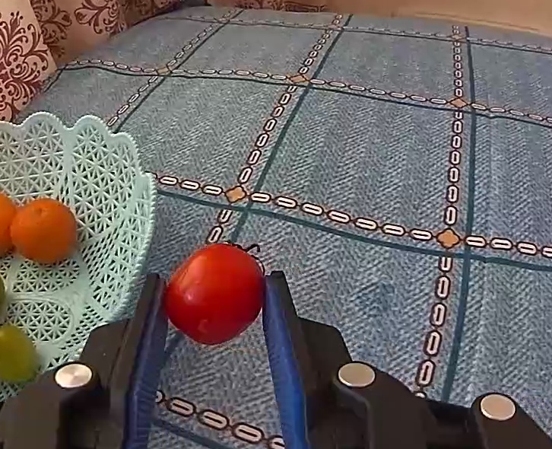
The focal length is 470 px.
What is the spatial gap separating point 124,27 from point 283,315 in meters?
0.511

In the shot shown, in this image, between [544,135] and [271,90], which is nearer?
[544,135]

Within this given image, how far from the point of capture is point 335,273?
9.37 inches

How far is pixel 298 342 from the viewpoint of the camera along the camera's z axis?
0.298ft

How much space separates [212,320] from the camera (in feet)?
0.367

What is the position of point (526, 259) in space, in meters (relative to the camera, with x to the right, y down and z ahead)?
(0.137, 0.022, 0.229)

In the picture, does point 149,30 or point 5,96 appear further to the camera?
point 149,30

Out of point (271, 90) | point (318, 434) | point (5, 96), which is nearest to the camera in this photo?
point (318, 434)

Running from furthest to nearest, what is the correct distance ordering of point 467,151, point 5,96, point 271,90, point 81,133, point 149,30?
point 149,30 → point 5,96 → point 271,90 → point 467,151 → point 81,133

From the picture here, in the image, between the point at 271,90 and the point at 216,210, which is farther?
the point at 271,90

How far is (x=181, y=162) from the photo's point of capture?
0.303m

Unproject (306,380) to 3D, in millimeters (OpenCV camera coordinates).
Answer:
(6, 28, 80)

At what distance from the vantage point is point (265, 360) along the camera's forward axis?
0.680 ft

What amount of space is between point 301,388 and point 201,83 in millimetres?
328

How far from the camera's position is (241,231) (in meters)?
0.260

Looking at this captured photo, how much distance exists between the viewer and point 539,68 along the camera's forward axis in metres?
0.355

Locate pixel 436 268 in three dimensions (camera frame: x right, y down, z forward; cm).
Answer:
(8.4, 2.4, 23.5)

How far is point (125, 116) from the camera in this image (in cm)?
34.6

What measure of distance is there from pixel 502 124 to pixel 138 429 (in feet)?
1.017

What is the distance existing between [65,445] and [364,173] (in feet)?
0.814

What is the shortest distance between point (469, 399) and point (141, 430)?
16.0 centimetres

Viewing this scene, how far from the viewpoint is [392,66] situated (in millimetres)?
367

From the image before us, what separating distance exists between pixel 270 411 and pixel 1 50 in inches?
15.21
